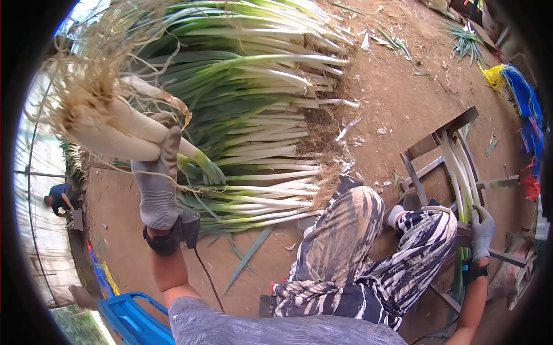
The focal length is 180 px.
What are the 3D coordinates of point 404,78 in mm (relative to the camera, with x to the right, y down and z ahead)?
(620, -517, 652)

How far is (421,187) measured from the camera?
0.450 metres

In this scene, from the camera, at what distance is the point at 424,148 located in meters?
0.374

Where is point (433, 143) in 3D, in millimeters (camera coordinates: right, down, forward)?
(379, -90, 327)

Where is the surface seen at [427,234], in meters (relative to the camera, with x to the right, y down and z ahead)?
(0.303, 0.119, 0.273)

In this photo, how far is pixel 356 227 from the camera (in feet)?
0.991

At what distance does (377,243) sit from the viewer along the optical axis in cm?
64.0

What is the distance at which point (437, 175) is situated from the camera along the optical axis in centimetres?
58.7

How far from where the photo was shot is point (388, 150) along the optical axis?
66.3cm

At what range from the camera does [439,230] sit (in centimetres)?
24.8

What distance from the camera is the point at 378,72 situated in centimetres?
68.7

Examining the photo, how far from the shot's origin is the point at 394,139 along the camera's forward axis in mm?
659
